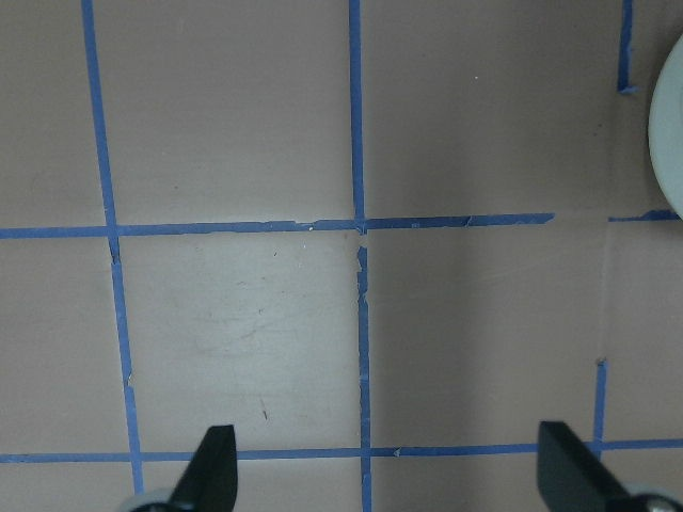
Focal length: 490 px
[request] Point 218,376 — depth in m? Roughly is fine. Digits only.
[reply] 0.51
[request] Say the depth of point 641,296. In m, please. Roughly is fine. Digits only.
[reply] 0.49
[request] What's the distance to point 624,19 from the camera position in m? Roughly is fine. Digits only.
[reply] 0.44
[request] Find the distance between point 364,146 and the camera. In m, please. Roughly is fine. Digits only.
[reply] 0.47
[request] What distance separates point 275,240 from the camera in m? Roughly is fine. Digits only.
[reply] 0.48
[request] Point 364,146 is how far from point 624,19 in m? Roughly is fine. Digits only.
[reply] 0.26
